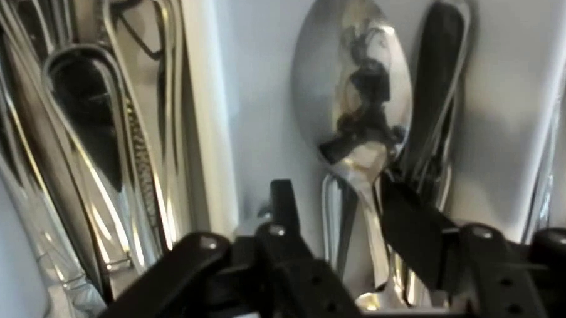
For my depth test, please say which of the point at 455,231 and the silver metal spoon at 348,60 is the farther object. the silver metal spoon at 348,60
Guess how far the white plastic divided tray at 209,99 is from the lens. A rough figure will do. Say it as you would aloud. thirteen centimetres
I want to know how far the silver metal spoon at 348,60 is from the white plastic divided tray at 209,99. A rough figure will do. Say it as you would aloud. five centimetres
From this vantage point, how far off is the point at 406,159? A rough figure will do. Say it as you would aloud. seventeen centimetres
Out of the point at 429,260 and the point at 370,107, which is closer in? the point at 429,260
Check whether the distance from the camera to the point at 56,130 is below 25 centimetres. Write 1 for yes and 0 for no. 1
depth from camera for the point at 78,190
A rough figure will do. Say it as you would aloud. sixteen centimetres
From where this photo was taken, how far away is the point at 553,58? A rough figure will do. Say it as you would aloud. fourteen centimetres
